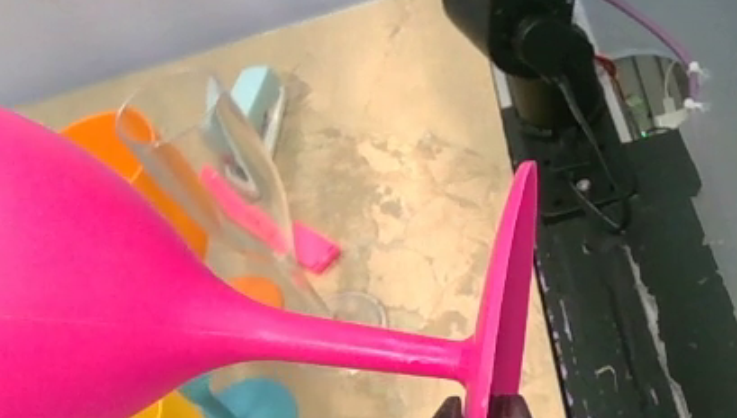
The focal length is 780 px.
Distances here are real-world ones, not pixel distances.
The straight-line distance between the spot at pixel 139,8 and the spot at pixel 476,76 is 375 millimeters.
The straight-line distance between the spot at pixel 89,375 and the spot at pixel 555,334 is 372 millimeters.
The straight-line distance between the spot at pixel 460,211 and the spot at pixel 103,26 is 475 millimeters.
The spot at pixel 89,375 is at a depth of 140 millimeters.
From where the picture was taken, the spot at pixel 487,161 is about 595 millimeters away.
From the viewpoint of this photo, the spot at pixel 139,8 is 852 millimeters away.
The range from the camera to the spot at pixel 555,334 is 471 millimeters.
